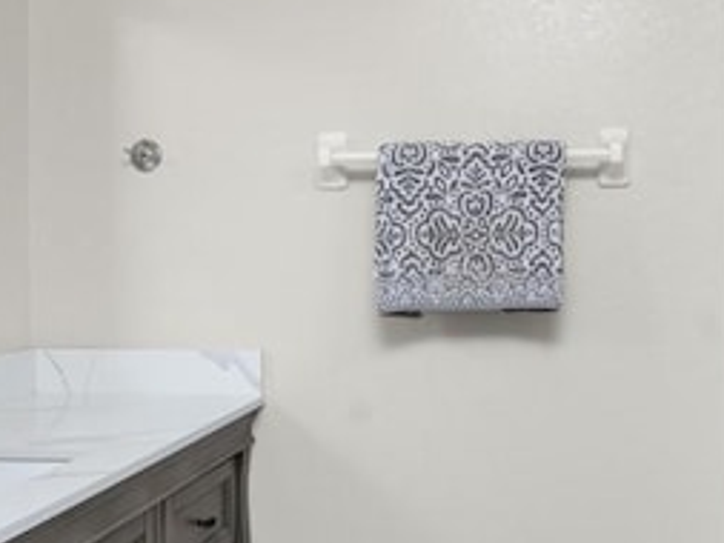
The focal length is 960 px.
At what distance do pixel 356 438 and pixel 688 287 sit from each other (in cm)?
81

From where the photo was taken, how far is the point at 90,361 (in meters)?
2.28

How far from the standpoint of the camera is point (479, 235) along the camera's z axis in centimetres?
199

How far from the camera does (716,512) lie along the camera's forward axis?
2.04 meters

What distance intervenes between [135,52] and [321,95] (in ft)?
1.47

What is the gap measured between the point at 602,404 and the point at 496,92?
724mm

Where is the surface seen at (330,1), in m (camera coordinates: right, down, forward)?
(-0.07, -0.61, 2.16)

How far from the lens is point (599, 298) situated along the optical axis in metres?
2.08

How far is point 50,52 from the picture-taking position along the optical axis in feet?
7.52

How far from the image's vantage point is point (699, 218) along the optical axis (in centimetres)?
203

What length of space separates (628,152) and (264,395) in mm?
976

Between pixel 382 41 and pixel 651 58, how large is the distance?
0.59 metres

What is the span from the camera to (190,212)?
2236 mm

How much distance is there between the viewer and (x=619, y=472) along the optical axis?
6.80 feet

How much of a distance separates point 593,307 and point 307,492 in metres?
0.77

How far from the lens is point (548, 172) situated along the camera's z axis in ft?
6.48

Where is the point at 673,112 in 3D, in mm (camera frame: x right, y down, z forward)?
(678, -344, 2031)

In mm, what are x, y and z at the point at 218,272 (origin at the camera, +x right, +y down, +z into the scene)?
(-319, 2, 2226)
